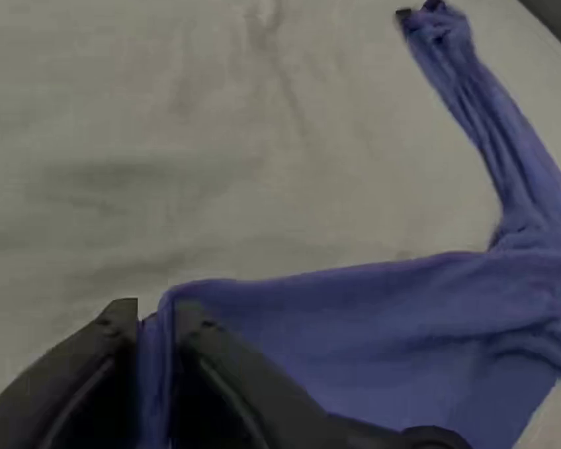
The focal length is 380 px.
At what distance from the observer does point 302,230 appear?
0.816ft

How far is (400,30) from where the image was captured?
1.511ft

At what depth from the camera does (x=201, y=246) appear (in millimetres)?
219

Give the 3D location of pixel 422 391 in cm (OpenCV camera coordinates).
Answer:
(8.6, 9.6, 20.1)

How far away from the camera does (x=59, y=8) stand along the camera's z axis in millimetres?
283

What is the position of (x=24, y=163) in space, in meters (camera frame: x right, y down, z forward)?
(-0.162, -0.034, 0.199)

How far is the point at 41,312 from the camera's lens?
0.546 ft

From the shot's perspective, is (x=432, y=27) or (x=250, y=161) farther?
(x=432, y=27)

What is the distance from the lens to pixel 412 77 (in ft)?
1.309

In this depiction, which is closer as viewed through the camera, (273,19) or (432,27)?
(273,19)

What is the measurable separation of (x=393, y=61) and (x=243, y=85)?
0.673 feet

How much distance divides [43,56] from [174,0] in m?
0.165

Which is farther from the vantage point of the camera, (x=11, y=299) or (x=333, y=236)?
(x=333, y=236)

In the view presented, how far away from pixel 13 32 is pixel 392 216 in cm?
36.6

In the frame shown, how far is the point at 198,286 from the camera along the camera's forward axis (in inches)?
8.20

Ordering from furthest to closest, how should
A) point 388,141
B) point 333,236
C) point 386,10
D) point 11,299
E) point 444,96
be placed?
point 386,10 > point 444,96 > point 388,141 > point 333,236 > point 11,299

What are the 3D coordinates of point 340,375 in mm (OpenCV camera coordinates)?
(35, 78, 192)

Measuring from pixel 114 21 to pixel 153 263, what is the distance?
249 mm

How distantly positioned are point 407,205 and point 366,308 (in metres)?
0.113

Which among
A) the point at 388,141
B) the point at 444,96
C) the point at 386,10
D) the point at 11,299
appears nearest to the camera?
the point at 11,299

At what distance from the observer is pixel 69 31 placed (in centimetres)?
27.0

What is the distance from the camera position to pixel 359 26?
429 millimetres

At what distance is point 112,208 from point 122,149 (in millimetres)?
46
